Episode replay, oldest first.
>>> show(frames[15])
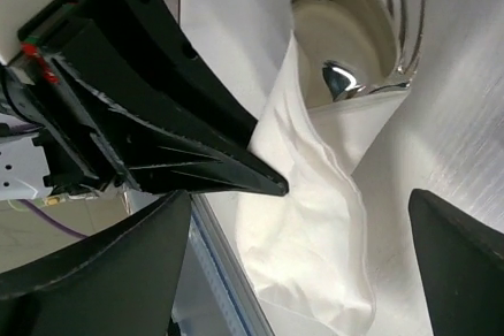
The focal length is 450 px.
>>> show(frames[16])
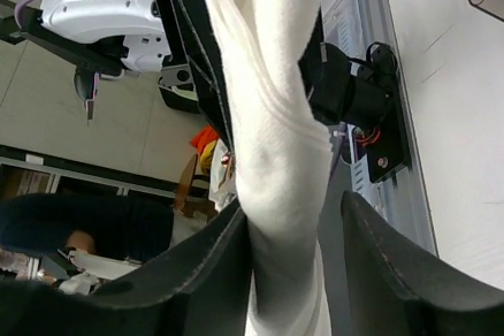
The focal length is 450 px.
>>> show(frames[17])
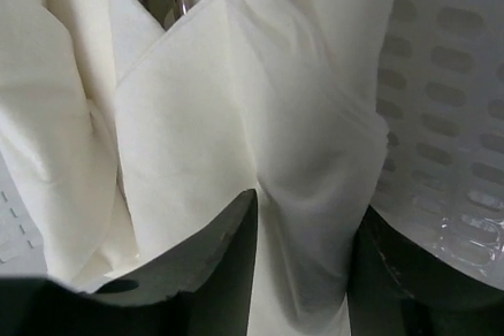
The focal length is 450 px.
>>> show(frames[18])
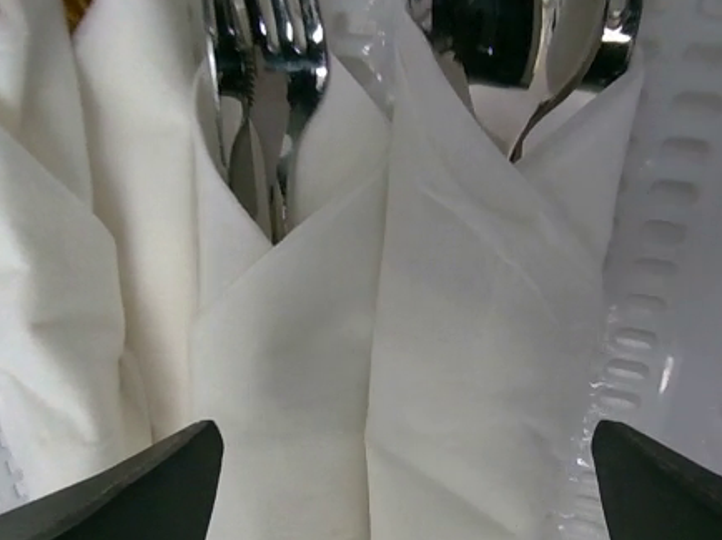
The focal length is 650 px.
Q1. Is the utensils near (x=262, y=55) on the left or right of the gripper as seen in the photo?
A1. left

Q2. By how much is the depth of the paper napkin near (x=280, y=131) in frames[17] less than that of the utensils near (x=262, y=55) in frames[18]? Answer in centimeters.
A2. 3.2 centimeters

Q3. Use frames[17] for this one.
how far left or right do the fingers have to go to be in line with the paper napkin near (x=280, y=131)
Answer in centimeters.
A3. 0.4 centimeters left

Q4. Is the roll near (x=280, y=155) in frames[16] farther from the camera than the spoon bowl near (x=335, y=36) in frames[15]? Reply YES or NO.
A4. NO

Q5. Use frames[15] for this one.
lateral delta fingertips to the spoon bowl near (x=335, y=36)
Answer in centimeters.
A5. 1.5 centimeters right

